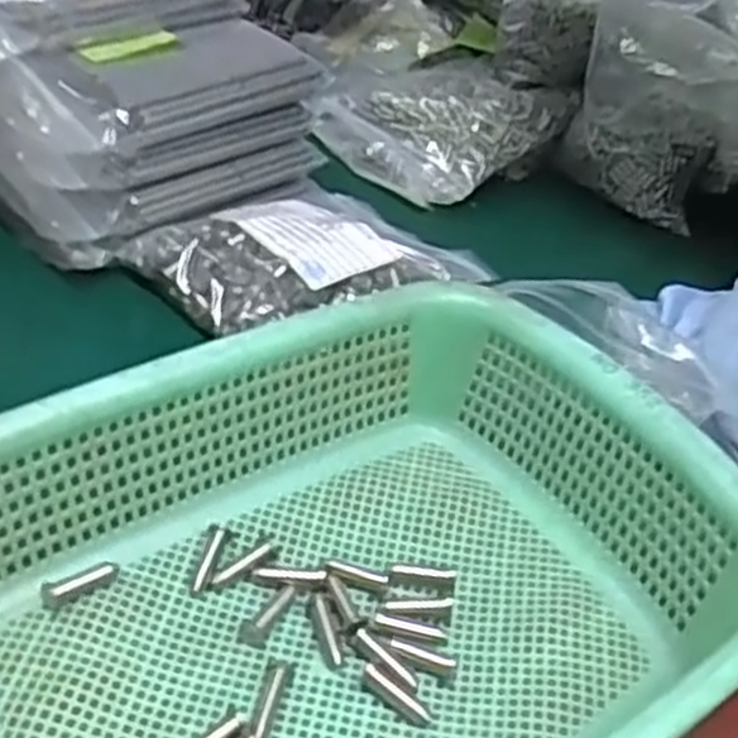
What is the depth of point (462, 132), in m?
0.70
